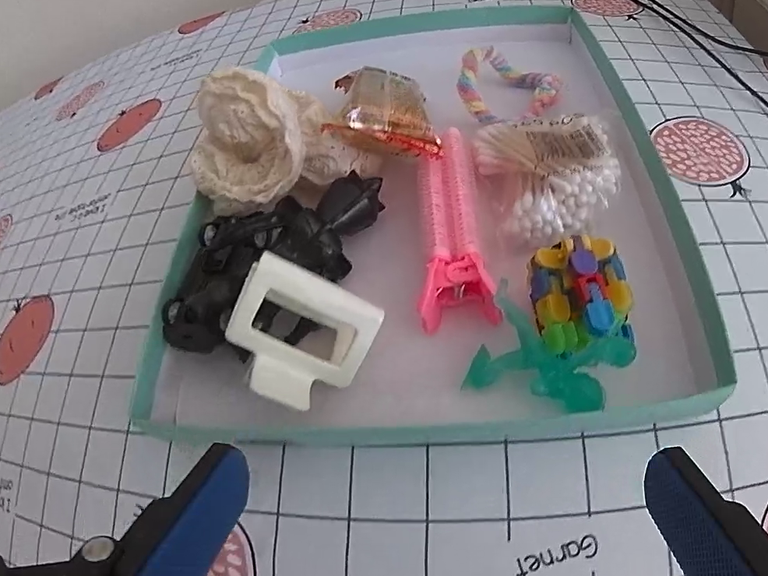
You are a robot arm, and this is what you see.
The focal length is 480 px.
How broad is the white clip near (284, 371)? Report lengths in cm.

5.0 cm

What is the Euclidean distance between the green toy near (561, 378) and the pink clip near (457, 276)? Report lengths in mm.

54 mm

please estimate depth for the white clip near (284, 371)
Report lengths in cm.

16.3 cm

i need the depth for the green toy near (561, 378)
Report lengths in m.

0.164 m

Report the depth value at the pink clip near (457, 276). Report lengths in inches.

7.1 in

